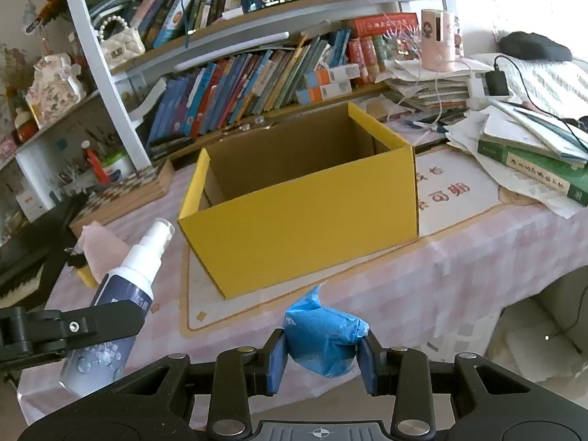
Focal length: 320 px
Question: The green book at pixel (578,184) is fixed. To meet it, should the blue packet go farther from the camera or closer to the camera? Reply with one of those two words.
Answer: farther

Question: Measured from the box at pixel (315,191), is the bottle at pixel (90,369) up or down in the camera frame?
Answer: down

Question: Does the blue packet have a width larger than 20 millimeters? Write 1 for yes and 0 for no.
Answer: 1

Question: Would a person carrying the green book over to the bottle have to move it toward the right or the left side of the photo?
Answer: left

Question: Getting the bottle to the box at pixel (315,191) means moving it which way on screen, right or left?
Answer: right

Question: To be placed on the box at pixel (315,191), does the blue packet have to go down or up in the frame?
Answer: up

